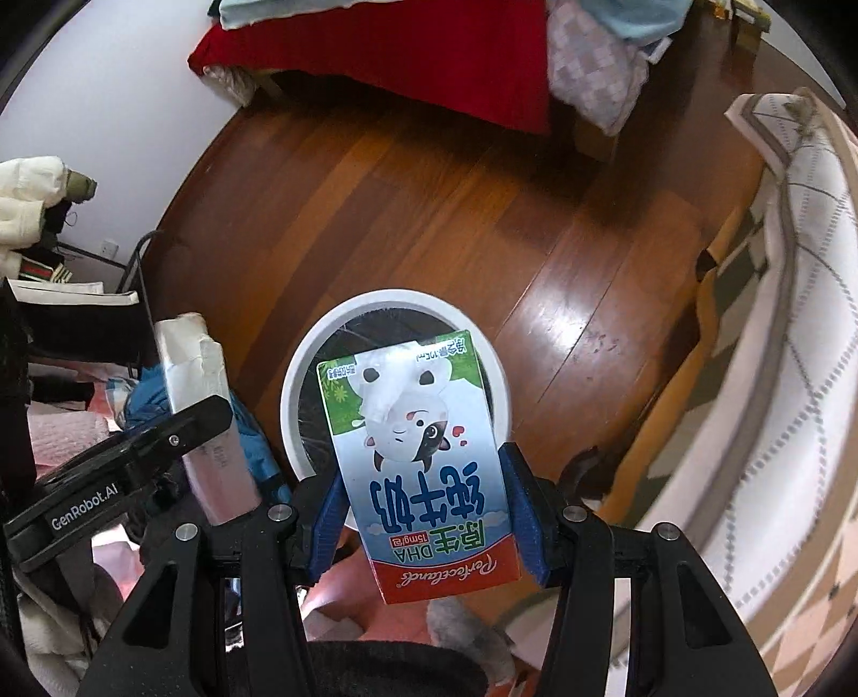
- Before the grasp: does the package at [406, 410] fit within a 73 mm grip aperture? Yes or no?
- yes
